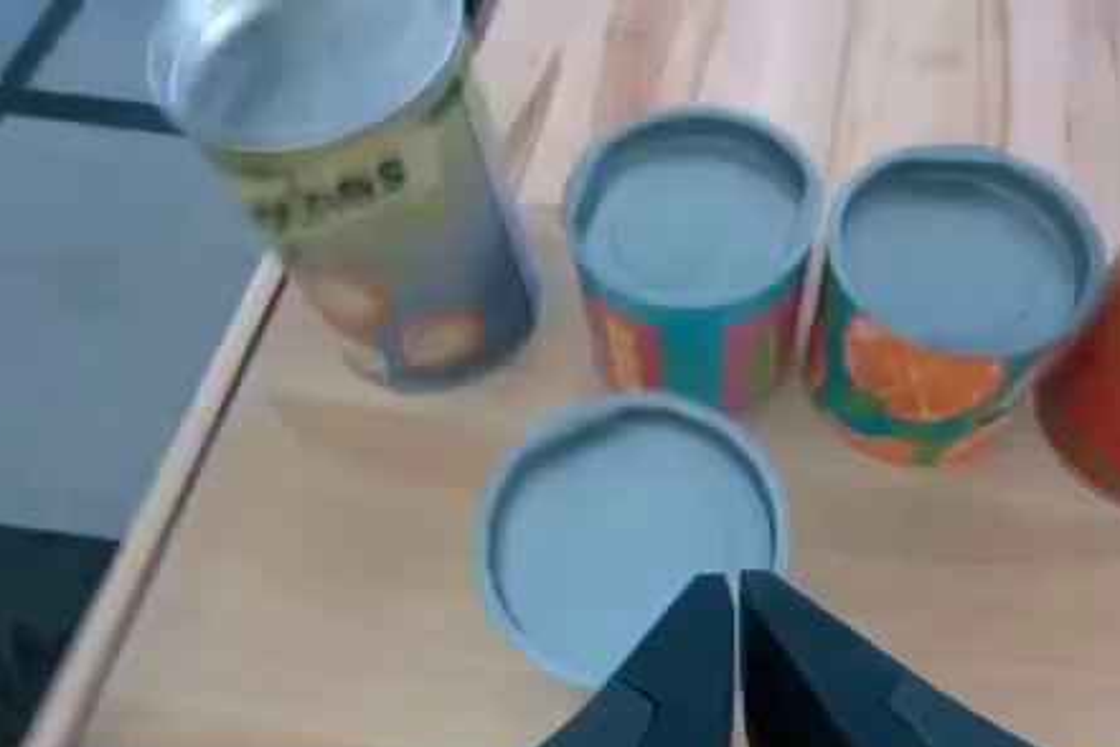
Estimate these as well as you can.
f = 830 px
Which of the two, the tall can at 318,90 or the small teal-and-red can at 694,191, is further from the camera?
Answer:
the small teal-and-red can
